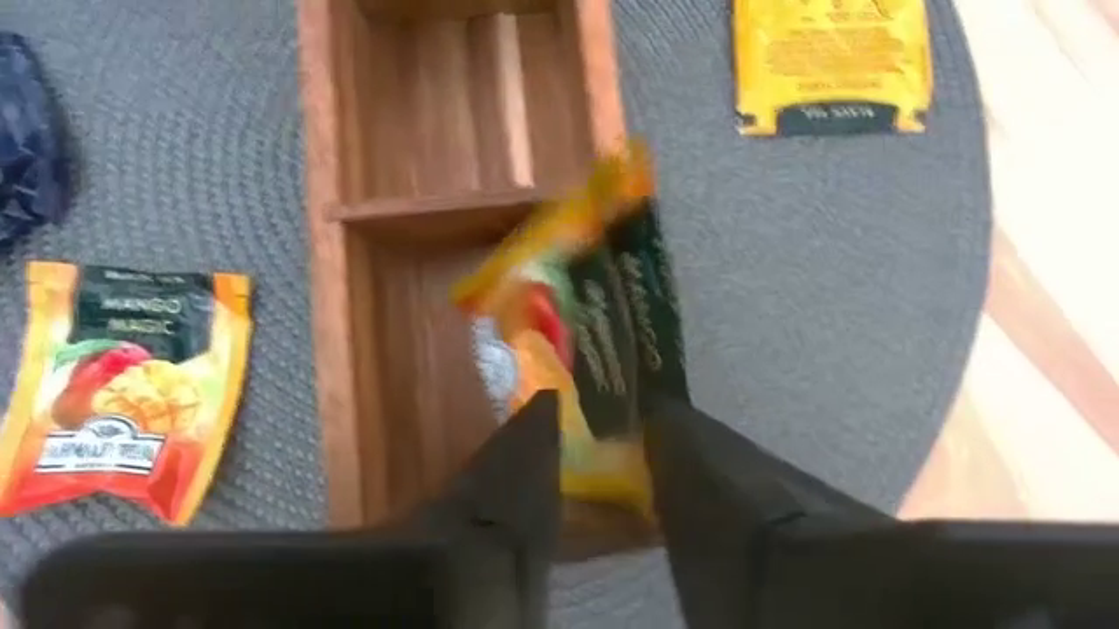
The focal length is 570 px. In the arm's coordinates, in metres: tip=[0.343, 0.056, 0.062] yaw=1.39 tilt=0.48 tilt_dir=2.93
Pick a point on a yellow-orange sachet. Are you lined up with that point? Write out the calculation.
Yellow-orange sachet: at (577, 332)
Spot straight below the gripper: (604, 412)
Gap right in the image: about -0.005 m
Gap up in the image: about 0.016 m
Image right, in the arm's axes = (cos(yaw), sin(yaw)) = (cos(1.39), sin(1.39)) = (0.180, 0.984)
Image up, in the arm's axes = (-sin(yaw), cos(yaw)) = (-0.984, 0.180)
Move = gap right * image right + gap up * image up = -0.005 * (0.180, 0.984) + 0.016 * (-0.984, 0.180) = (-0.017, -0.002) m
Target = tip + move = (0.343, 0.056) + (-0.017, -0.002) = (0.326, 0.054) m
Length of the move = sqrt((-0.017)^2 + (-0.002)^2) = 0.017 m
Lined up (within 0.02 m)? 0.017 < 0.02, so yes
